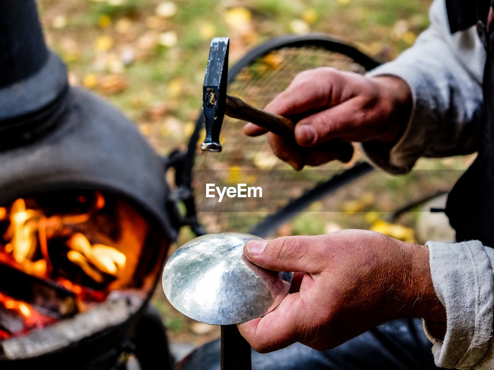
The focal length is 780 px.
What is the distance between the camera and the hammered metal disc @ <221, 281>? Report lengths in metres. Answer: 0.604
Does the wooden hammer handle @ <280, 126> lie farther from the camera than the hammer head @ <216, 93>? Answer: yes
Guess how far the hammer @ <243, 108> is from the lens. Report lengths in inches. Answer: 27.8
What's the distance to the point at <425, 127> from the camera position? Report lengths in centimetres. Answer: 85.2
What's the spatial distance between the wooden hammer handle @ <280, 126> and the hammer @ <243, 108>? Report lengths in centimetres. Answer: 8.0
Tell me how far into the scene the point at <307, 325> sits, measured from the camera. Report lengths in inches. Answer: 24.8
